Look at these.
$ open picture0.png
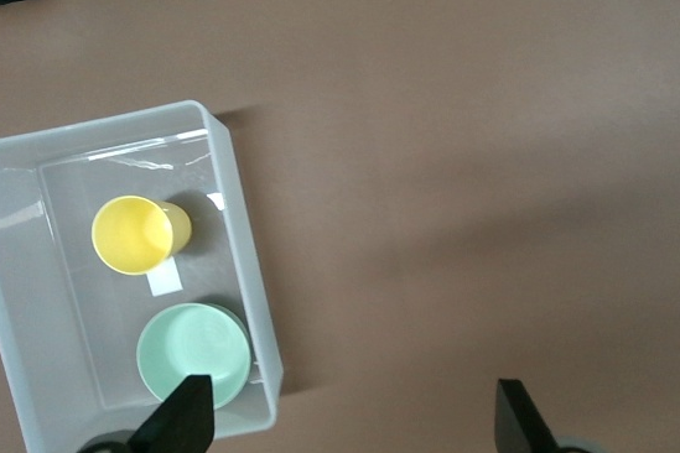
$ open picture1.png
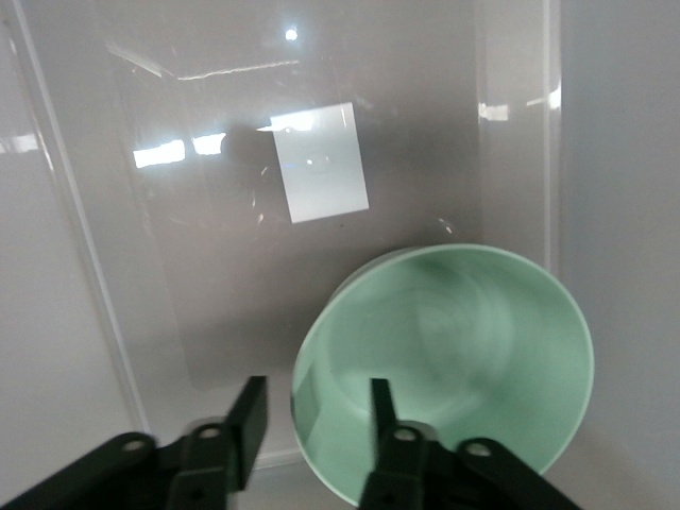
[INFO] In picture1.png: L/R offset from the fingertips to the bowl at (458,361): 69 millimetres right
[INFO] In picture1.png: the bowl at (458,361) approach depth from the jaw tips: 45 millimetres
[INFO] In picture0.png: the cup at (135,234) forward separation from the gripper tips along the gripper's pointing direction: 344 millimetres
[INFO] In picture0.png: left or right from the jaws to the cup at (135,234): left
